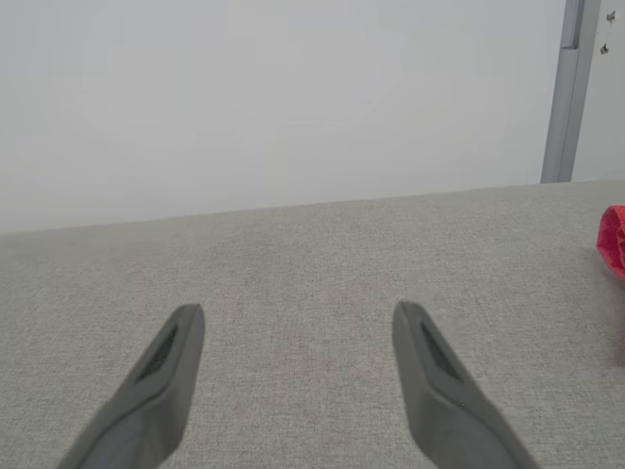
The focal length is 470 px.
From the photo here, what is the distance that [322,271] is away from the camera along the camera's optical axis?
352 mm

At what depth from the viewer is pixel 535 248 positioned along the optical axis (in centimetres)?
35.9

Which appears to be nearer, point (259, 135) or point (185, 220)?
point (185, 220)

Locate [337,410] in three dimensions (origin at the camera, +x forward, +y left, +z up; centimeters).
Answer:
(24.5, -1.3, -9.2)

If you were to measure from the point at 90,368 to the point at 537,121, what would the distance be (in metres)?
0.591

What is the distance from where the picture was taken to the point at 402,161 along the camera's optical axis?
0.649 meters

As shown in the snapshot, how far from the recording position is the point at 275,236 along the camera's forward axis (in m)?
0.411

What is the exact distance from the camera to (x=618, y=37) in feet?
2.058

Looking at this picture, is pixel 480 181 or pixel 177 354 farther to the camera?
pixel 480 181

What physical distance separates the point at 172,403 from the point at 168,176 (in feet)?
2.007

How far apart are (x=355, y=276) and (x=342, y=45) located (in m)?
0.352

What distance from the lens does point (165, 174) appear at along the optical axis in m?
0.659

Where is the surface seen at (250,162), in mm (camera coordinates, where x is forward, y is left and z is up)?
(650, 86, 99)

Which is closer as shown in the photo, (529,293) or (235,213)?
(529,293)

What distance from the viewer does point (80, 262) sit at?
1.347ft

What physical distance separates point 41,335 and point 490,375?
0.293 metres

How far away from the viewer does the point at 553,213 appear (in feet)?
1.341

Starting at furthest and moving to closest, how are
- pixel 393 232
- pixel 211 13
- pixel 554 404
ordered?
pixel 211 13 → pixel 393 232 → pixel 554 404

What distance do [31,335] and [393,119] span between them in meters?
0.482

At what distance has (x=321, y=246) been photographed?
0.386 m

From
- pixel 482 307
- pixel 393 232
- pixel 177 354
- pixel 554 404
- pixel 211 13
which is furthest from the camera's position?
pixel 211 13

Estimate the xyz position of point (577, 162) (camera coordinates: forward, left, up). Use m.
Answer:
(0.706, -0.388, 0.105)

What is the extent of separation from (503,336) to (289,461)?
5.65 inches
